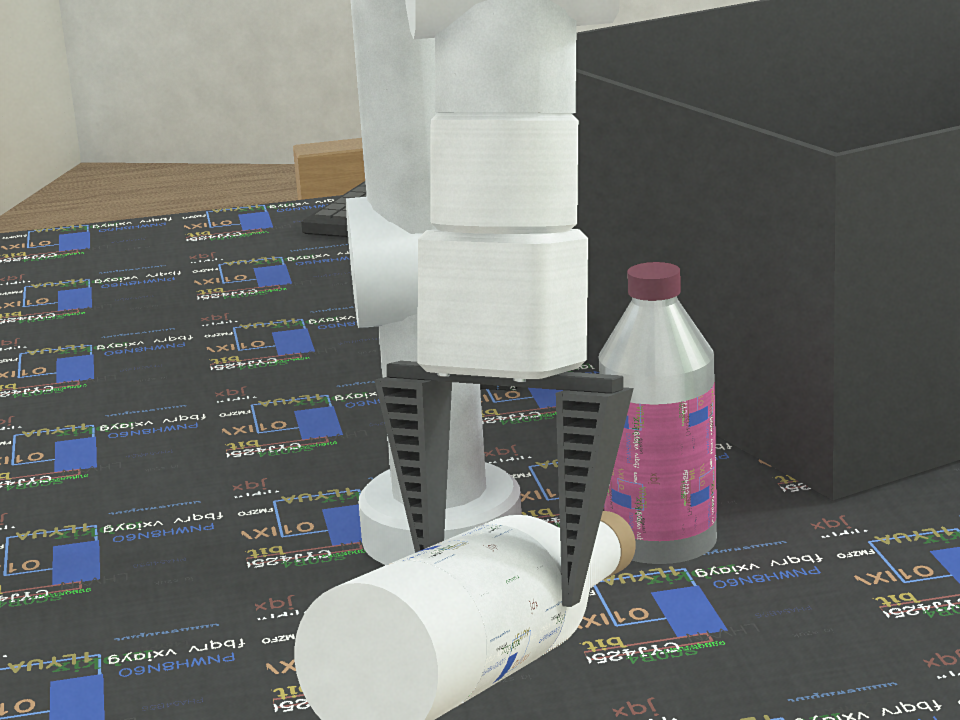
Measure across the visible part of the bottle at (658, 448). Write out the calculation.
True size ≈ 17.8 cm
Endpoints: (652, 262), (663, 563)
Size in pixels = √((663 - 652)² + (563 - 262)²) = 301 px
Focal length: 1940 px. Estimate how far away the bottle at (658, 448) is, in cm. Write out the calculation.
Distance = focal length × true size / size in pixels = 1940 × 17.8 / 301 = 114.7 cm
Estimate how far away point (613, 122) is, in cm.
133.0
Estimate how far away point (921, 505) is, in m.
1.193
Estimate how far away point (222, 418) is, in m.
1.388
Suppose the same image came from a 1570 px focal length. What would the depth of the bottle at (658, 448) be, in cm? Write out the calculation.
Distance = focal length × true size / size in pixels = 1570 × 17.8 / 301 = 92.8 cm
